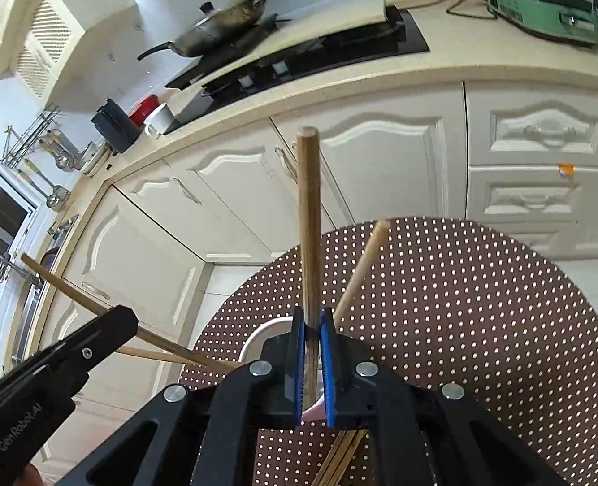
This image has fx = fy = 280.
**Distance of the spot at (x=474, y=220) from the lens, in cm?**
66.0 cm

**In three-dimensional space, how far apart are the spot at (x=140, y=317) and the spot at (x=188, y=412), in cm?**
120.5 cm

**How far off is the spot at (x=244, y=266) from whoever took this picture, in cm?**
137.5 cm

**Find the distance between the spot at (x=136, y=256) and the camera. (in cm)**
103.9 cm

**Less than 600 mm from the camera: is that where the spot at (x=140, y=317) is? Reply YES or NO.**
NO

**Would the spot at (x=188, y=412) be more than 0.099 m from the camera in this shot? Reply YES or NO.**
NO

